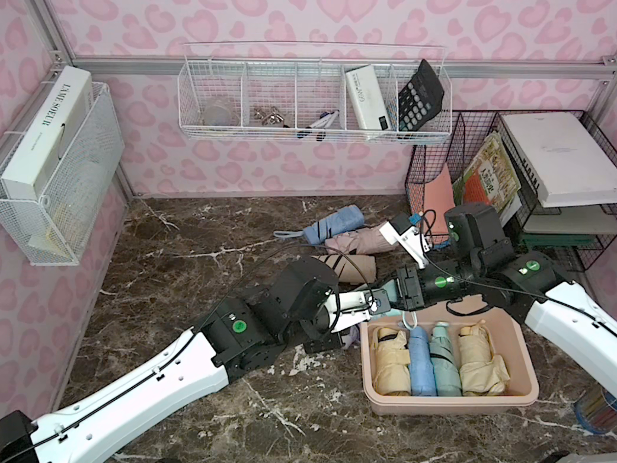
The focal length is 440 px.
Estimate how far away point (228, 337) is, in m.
0.486
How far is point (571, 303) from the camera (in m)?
0.506
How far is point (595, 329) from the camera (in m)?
0.481
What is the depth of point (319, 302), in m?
0.537
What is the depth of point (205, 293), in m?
1.038
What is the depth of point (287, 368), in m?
0.916
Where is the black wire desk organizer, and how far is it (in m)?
(575, 237), 0.992 m
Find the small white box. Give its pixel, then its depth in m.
(366, 90), 0.929 m
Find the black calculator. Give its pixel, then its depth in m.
(419, 100), 0.936 m
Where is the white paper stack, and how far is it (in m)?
(566, 166), 0.943 m
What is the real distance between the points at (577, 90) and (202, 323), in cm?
101.2
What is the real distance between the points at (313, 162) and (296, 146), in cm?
6.5
